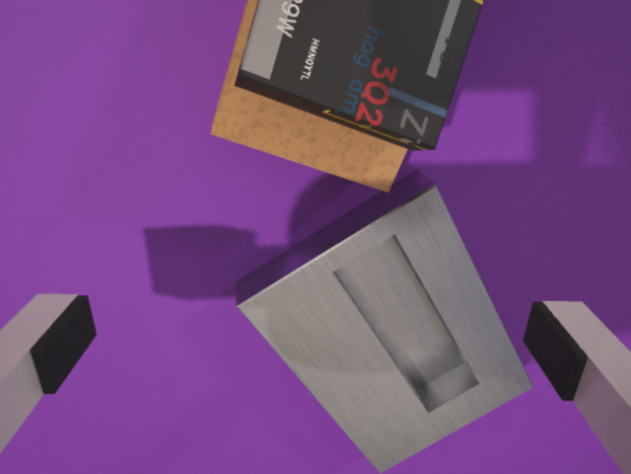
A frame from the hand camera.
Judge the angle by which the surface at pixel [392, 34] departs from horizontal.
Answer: 15°
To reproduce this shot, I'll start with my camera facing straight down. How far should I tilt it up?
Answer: 27°
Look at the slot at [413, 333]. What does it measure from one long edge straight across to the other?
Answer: 2.1cm
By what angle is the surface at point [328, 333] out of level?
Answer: 0°
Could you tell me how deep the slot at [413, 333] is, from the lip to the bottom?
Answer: 1.1cm
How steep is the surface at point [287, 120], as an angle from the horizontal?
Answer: 0°
